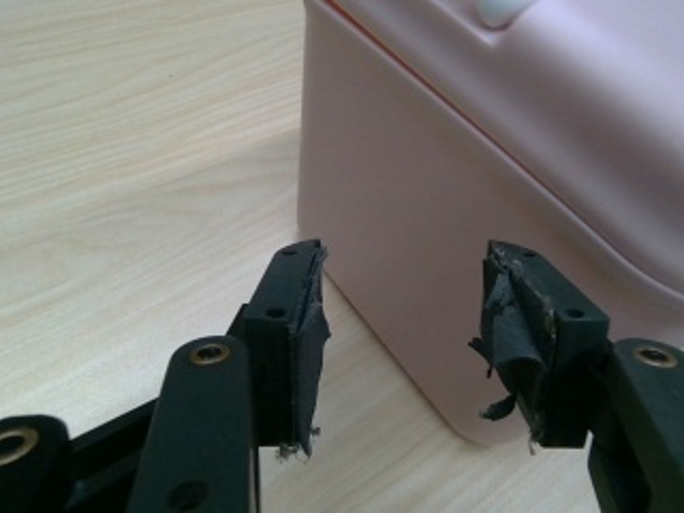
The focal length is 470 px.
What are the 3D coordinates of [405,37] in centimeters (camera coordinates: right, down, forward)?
(1.6, -5.5, 11.6)

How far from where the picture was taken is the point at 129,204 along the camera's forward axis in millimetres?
243

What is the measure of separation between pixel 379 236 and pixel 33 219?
0.174m

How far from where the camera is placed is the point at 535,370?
2.99 inches

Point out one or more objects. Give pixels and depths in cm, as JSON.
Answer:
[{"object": "box", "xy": [576, 161], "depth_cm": 9.7}]

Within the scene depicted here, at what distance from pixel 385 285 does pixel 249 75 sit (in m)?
0.209

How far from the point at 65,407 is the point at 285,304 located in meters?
0.149

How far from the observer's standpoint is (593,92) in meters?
0.090

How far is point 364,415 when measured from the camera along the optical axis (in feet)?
0.633

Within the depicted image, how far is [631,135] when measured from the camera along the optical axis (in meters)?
0.087

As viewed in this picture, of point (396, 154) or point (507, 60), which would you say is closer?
point (507, 60)

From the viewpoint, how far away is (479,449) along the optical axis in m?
0.189

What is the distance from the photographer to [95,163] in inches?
10.10

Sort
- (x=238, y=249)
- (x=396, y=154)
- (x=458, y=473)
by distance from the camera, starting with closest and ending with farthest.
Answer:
(x=396, y=154), (x=458, y=473), (x=238, y=249)

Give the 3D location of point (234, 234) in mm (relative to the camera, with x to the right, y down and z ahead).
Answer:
(-54, -11, 240)

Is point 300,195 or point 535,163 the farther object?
point 300,195

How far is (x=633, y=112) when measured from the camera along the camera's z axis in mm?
87

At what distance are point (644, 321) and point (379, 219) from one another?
8.9 cm
